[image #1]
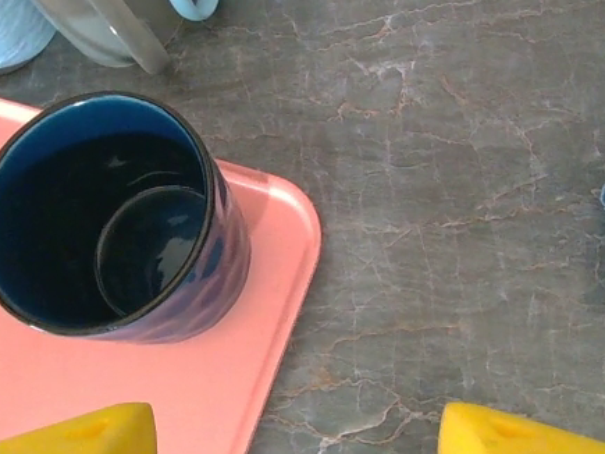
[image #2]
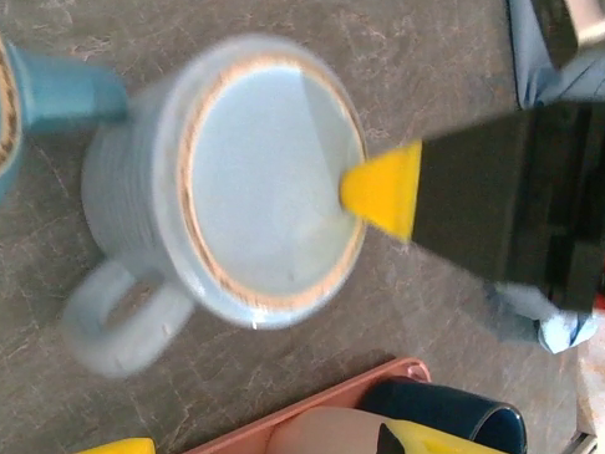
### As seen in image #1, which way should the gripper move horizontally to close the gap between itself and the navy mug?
left

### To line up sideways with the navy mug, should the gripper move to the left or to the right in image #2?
right

